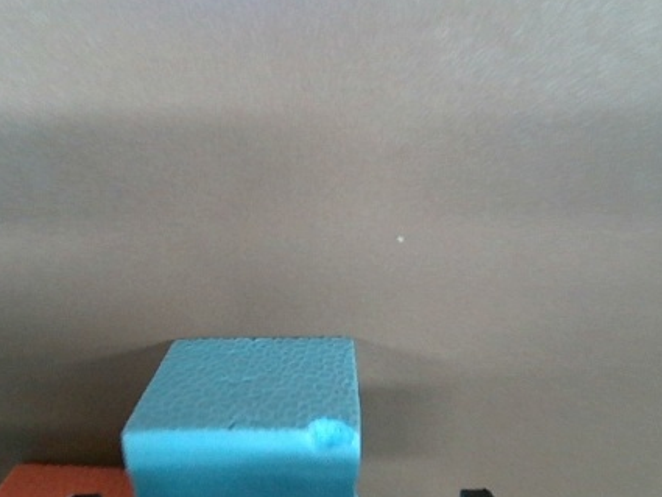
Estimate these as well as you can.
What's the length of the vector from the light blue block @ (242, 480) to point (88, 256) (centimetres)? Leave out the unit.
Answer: 9.0
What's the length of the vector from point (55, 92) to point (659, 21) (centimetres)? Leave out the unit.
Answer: 17.2
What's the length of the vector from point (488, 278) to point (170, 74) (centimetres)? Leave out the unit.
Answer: 11.3
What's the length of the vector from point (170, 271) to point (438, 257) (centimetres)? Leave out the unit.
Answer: 8.3
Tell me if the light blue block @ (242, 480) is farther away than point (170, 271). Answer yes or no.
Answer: No.
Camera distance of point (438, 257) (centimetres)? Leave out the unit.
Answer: 18.8
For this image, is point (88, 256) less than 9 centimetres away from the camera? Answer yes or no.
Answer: No.
